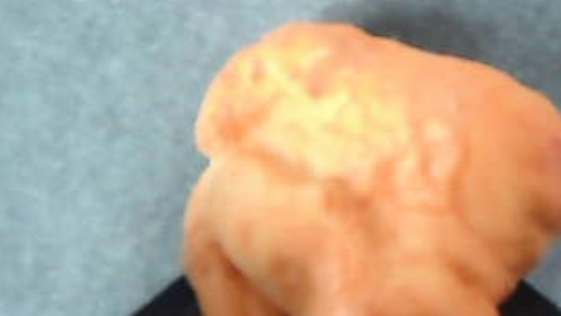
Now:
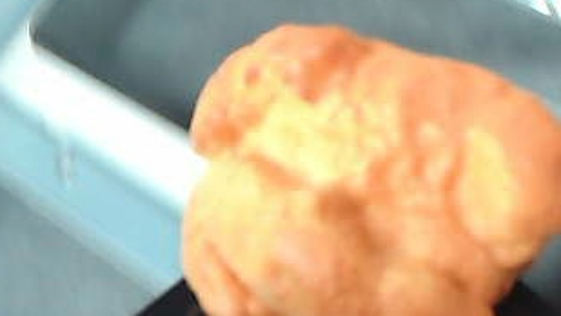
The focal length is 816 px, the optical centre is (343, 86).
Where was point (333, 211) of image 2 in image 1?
moved
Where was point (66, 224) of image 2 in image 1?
out of view
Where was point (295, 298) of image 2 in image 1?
moved
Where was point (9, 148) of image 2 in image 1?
out of view
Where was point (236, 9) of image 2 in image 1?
out of view
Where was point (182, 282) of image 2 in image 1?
on the gripper
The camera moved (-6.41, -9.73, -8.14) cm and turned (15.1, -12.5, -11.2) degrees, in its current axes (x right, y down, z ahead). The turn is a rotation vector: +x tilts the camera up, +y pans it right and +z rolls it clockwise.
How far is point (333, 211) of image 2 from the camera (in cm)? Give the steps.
Match in image 1: it moved, so can't triangulate
Estimated depth: about 9.6 cm
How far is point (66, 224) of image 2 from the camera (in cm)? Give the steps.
Match in image 1: out of view, so can't triangulate
Estimated depth: about 30.5 cm
